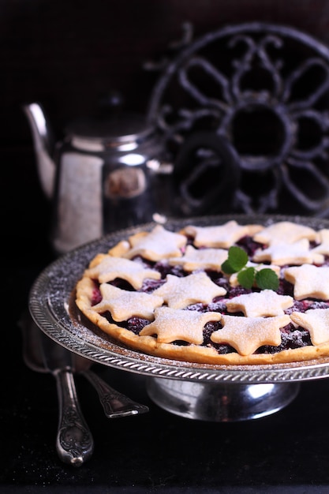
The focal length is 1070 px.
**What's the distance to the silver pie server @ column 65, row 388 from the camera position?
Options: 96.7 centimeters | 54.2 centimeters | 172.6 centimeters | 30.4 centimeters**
96.7 centimeters

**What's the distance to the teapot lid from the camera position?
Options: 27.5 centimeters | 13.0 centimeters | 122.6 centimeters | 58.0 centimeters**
122.6 centimeters

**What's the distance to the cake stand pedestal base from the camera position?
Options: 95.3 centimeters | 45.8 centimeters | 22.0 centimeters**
95.3 centimeters

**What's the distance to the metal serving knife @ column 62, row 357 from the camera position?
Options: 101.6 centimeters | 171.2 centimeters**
101.6 centimeters

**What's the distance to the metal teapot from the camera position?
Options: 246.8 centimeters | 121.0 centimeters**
121.0 centimeters

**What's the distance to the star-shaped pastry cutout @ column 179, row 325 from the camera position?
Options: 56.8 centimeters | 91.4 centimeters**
91.4 centimeters

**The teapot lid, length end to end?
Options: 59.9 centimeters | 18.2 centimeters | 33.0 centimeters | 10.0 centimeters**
10.0 centimeters

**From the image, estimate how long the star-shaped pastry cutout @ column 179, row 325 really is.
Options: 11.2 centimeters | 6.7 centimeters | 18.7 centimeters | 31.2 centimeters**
6.7 centimeters

